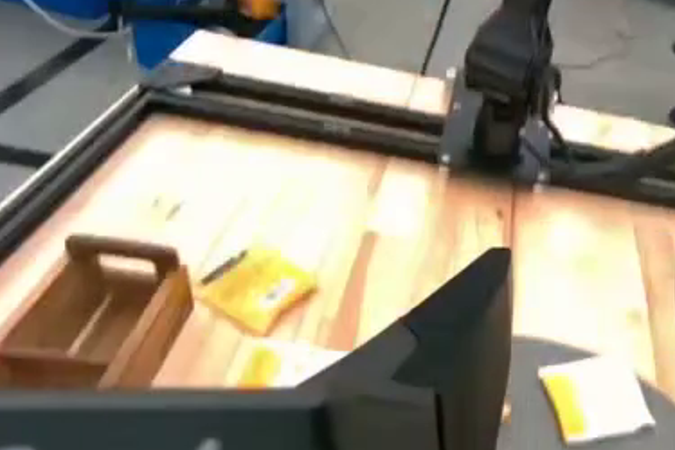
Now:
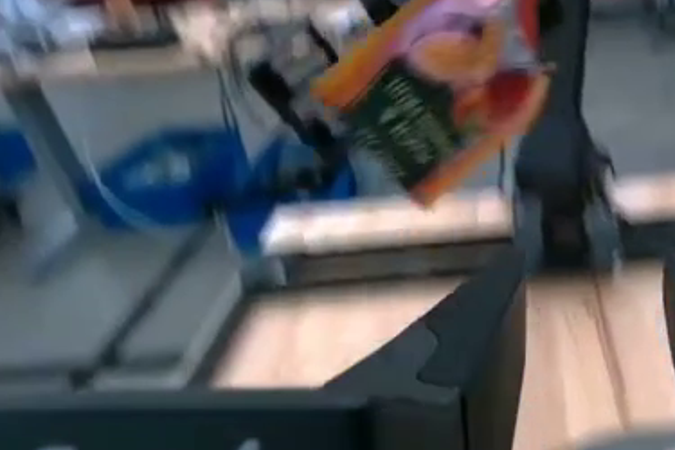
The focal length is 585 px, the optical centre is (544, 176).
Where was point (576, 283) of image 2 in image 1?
[495, 186]
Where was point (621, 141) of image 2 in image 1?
[571, 72]
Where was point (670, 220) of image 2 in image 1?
[602, 158]
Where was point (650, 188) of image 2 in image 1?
[589, 123]
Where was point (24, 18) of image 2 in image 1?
out of view
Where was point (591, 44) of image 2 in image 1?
out of view
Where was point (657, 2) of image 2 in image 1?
out of view
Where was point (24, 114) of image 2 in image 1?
out of view
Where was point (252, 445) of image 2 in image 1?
on the gripper
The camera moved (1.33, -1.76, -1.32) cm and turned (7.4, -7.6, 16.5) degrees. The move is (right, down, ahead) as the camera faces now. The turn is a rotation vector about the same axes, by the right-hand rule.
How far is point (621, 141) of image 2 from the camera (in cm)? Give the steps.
Same point in image 1: (571, 72)
Lens distortion: small
Corrected for the turn = (571, 72) rotated by (-7.4, 7.6, -16.5) degrees = (628, 132)
Shift in y = 132 - 141 = -9 px, too small to triangulate
Depth ≈ 277.0 cm
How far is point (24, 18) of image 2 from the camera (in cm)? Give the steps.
Same point in image 1: out of view, so can't triangulate
Depth ≈ 211.9 cm
